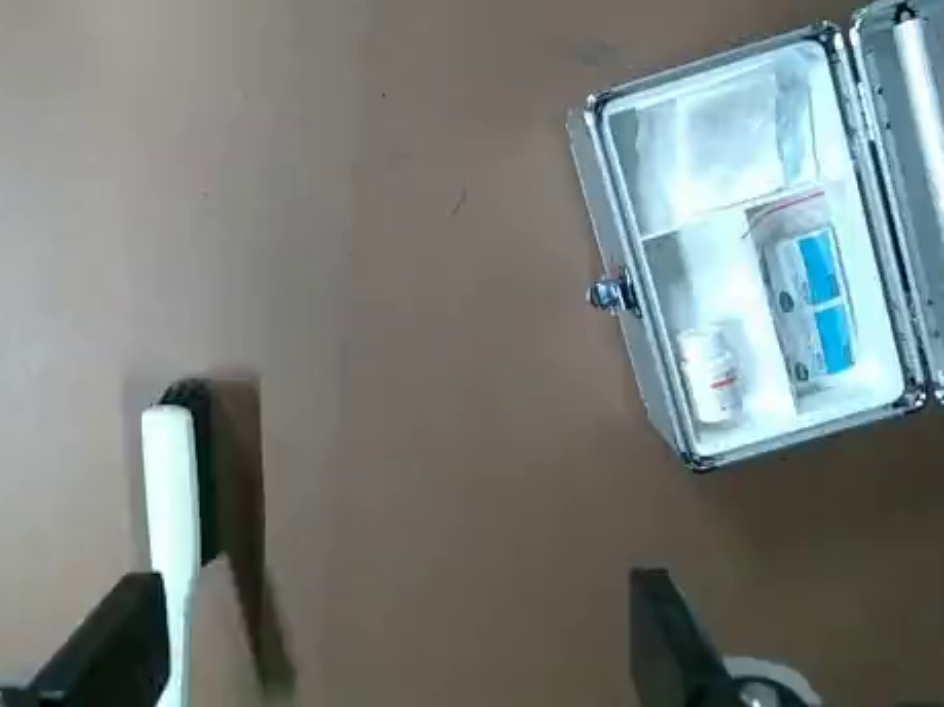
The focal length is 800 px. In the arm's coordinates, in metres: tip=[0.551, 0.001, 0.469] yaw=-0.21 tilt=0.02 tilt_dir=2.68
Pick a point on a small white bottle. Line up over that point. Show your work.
Small white bottle: pixel (708, 358)
Where the gripper would land: (454, 304)
Offset right in the image ≈ 0.163 m
Offset up in the image ≈ -0.022 m
Image right, in the arm's axes = (cos(yaw), sin(yaw)) = (cos(-0.21), sin(-0.21)) = (0.978, -0.208)
Image up, in the arm's axes = (-sin(yaw), cos(yaw)) = (0.208, 0.978)
Move = offset right × image right + offset up × image up = 0.163 × (0.978, -0.208) + (-0.022) × (0.208, 0.978) = (0.155, -0.055) m
Target = tip + move = (0.551, 0.001) + (0.155, -0.055) = (0.706, -0.054) m
Length of the move = √(0.155² + (-0.055)²) = 0.164 m
Lined up before moving (within 0.02 m)? 0.164 ≥ 0.02, so no
